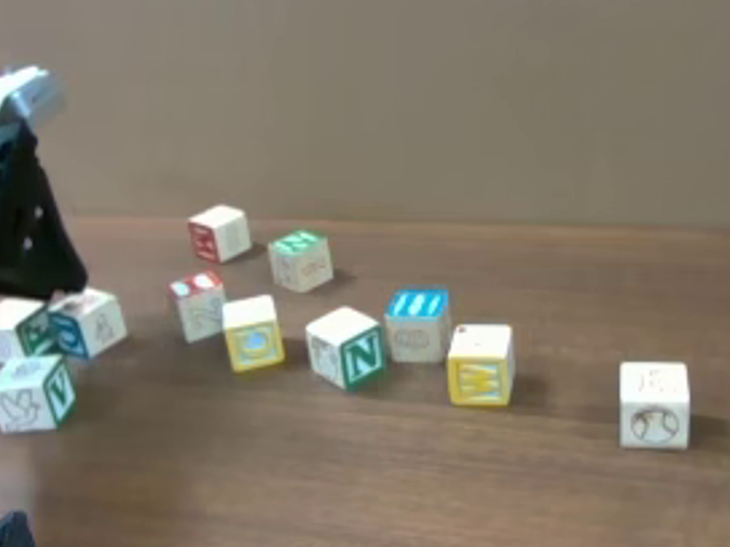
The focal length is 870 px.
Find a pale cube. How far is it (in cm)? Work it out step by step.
Pixel: (653, 382)
Edge pixels: (654, 363), (654, 446)
Size in pixels = 446 - 363 = 83 px
Actual size ≈ 3.8 cm
Depth = focal length × actual size / size in pixels = 870 × 3.8 / 83 = 39.8 cm
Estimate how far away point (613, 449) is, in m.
0.40
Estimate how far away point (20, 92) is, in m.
0.47
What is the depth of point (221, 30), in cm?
65.2
